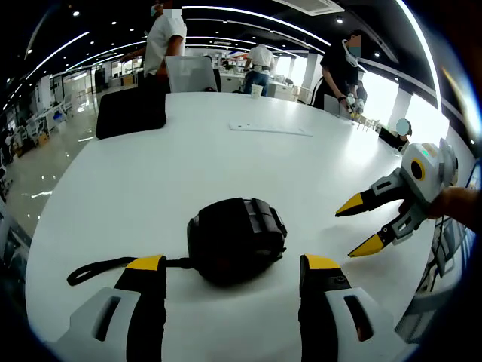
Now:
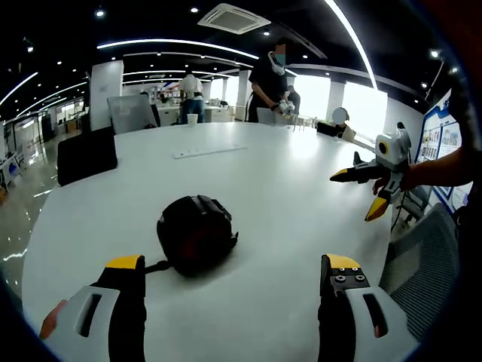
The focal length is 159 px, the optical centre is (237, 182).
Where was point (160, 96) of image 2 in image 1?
[224, 62]
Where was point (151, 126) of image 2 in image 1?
[211, 89]
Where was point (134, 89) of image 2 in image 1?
[197, 52]
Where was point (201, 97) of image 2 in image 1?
[268, 72]
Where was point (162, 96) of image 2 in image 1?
[226, 62]
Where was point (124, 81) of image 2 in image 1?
[187, 43]
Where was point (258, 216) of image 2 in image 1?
[310, 226]
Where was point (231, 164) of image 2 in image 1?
[292, 151]
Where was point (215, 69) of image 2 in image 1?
[284, 47]
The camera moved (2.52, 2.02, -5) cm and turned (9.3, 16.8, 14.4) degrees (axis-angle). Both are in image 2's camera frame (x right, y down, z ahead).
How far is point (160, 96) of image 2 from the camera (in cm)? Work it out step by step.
In image 1: (224, 62)
Lens distortion: too large to triangulate
Depth by eye ≈ 444.6 cm
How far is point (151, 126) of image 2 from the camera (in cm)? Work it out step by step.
In image 1: (211, 89)
Lens distortion: too large to triangulate
Depth by eye ≈ 108.9 cm
